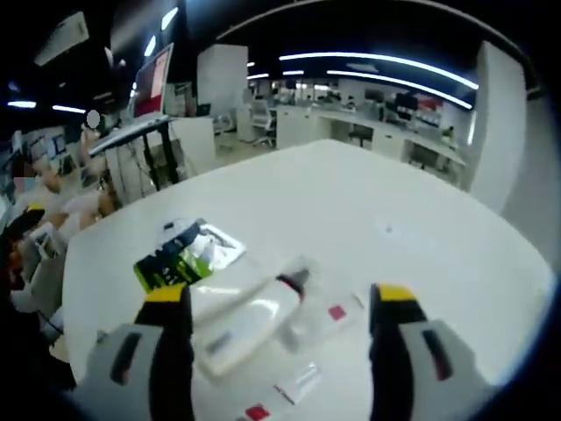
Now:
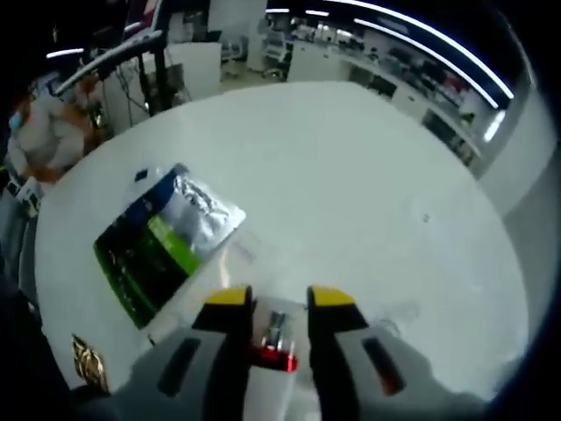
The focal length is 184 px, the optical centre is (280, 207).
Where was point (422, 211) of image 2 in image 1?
[386, 226]
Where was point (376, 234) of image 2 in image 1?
[342, 247]
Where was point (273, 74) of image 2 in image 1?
[263, 142]
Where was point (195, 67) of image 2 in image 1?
[191, 142]
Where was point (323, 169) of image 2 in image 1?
[299, 212]
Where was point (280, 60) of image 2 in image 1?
[267, 128]
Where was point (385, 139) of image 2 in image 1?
[352, 181]
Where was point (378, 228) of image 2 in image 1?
[343, 243]
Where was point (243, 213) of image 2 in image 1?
[244, 246]
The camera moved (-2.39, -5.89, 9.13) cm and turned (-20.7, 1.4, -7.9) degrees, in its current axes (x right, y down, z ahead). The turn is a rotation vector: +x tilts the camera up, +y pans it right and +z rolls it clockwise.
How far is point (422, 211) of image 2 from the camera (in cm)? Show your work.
Match in image 1: (386, 226)
Lens distortion: too large to triangulate
Depth by eye ≈ 23.3 cm
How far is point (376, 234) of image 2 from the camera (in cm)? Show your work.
Match in image 1: (342, 247)
Lens distortion: too large to triangulate
Depth by eye ≈ 19.6 cm
